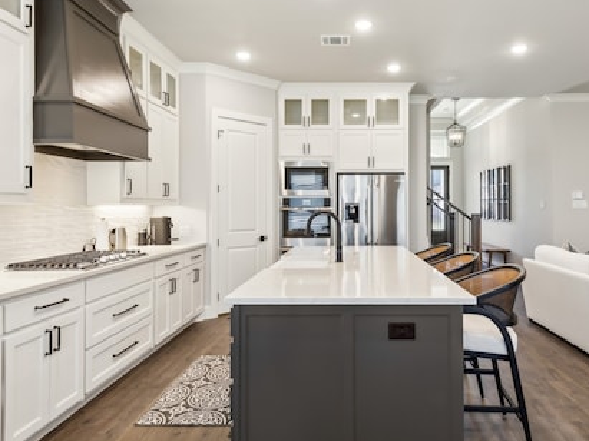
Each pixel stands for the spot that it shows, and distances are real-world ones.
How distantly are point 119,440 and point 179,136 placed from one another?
3.16 metres

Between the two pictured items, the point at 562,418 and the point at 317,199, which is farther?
the point at 317,199

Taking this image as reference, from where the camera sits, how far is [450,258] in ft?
10.6

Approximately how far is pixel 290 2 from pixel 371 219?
281 cm

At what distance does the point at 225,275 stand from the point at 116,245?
1277 mm

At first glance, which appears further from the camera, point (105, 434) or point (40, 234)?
point (40, 234)

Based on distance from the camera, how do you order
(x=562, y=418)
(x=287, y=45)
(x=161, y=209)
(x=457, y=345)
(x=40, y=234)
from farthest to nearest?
(x=161, y=209)
(x=287, y=45)
(x=40, y=234)
(x=562, y=418)
(x=457, y=345)

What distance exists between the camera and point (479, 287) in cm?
241

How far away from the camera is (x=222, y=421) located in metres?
2.67

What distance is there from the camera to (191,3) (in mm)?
3356

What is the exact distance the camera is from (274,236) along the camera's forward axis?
5.34 metres

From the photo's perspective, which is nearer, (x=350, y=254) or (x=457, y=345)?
(x=457, y=345)

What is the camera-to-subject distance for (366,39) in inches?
152

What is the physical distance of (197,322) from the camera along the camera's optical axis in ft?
16.0

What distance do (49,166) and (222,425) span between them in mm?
2171

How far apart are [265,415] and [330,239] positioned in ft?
11.5

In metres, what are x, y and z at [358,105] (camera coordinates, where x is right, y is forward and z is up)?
(0.83, 5.34, 1.46)

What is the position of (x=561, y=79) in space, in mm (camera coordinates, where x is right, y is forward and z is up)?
(3316, 4980, 1755)

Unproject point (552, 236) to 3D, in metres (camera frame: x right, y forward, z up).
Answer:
(3.74, 5.92, -0.24)

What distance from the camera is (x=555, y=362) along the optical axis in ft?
10.8

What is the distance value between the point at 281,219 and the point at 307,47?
2096 millimetres

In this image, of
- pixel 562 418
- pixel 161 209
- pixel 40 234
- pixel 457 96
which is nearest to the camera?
pixel 562 418

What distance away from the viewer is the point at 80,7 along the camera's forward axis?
293 centimetres
